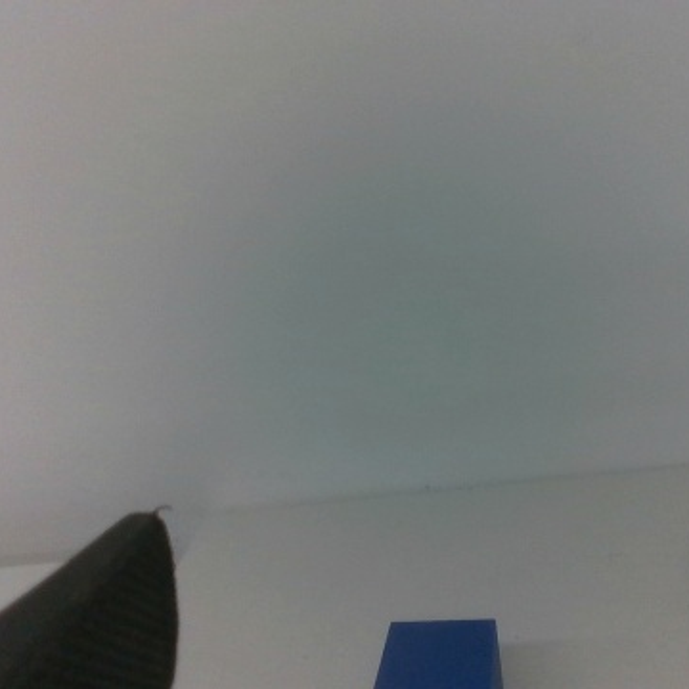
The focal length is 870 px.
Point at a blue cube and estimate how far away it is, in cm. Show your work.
Location: (441, 653)
Endpoints: (383, 654), (498, 654)
Apparent size = 498 - 383 = 115 px
True size ≈ 5.1 cm
Depth = focal length × true size / apparent size = 870 × 5.1 / 115 = 38.6 cm
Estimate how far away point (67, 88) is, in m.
0.57
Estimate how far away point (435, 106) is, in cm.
57.1
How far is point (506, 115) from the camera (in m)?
0.57
